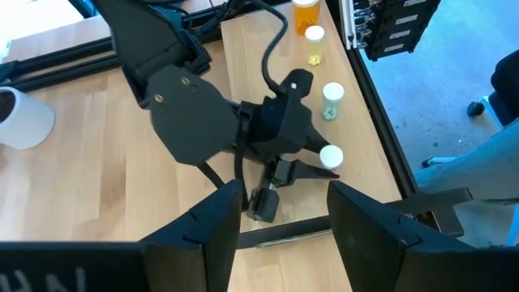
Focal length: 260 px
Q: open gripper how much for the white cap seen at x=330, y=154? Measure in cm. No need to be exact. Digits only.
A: 3
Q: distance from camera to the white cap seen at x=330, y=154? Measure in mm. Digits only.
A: 305
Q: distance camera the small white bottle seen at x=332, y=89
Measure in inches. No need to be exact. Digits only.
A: 13
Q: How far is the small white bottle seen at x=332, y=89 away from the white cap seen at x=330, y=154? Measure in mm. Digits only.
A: 88
